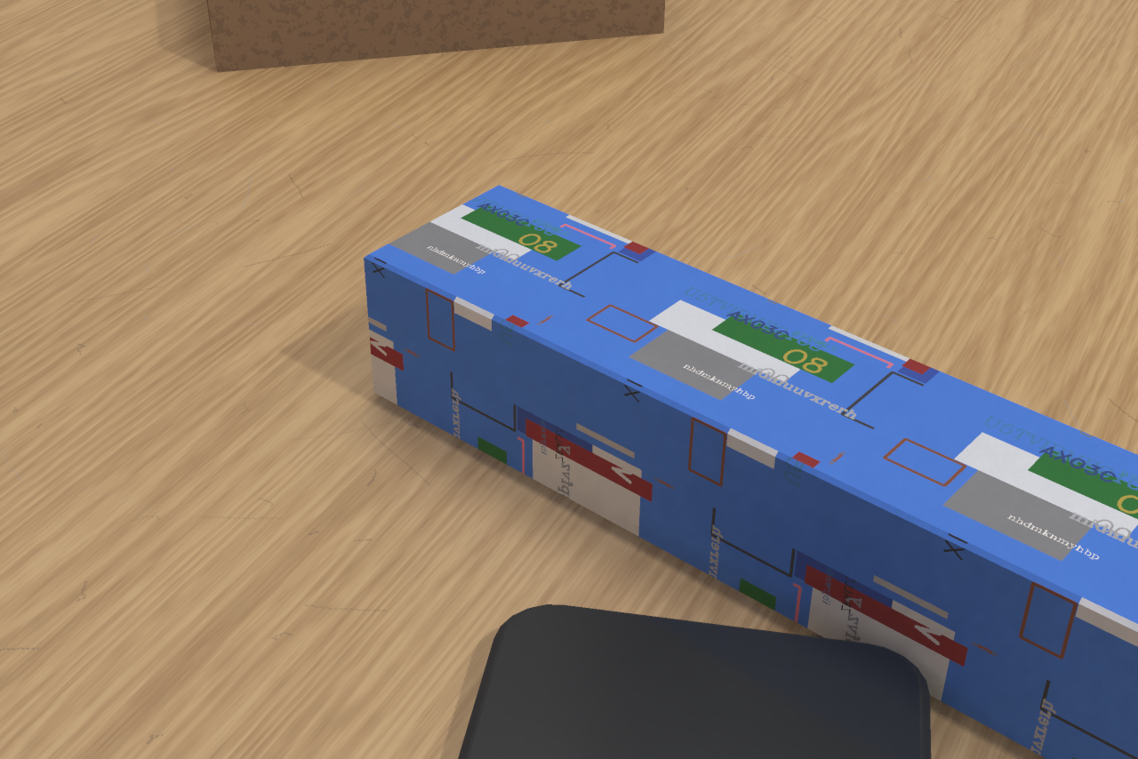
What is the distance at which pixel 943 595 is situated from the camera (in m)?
0.266

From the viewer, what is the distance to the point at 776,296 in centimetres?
38.8

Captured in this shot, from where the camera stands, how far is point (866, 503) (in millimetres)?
268

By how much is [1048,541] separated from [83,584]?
176 millimetres

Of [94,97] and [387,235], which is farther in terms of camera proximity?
[94,97]

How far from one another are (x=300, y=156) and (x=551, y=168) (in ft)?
0.232

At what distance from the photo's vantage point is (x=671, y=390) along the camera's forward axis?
0.292m

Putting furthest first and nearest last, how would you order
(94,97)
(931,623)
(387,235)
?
(94,97), (387,235), (931,623)

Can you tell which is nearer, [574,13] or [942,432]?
[942,432]

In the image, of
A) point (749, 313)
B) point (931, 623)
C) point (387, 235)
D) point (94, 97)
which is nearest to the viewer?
point (931, 623)

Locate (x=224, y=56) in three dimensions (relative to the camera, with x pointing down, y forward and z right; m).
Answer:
(-0.100, 0.489, -0.106)

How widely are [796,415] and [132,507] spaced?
0.442ft

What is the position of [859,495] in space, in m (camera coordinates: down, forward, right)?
(0.020, 0.269, 0.049)

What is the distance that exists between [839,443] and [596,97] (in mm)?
225

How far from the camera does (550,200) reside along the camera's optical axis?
1.398 feet

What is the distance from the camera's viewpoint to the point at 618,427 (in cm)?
30.2

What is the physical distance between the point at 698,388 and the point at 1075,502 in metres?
0.069

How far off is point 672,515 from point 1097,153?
8.58 inches

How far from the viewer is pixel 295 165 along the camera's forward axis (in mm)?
441

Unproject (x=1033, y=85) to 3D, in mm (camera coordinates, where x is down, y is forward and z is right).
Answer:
(-91, 489, 143)

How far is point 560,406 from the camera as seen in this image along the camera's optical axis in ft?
1.019

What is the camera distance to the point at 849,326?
37.7cm

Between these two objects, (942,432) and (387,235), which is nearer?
(942,432)
